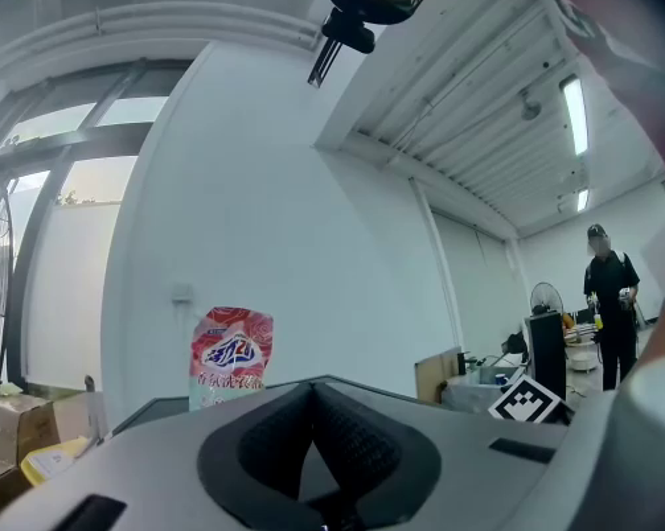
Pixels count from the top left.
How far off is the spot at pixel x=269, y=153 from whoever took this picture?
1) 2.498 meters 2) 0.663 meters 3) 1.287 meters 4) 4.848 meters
3
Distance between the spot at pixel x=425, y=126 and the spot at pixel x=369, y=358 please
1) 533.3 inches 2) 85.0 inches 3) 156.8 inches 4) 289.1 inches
2
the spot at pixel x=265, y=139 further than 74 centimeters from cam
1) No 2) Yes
2
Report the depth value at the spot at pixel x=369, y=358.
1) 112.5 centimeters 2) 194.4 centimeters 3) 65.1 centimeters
1
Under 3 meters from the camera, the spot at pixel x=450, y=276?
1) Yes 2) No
1
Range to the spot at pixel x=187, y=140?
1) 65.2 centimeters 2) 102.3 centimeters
2
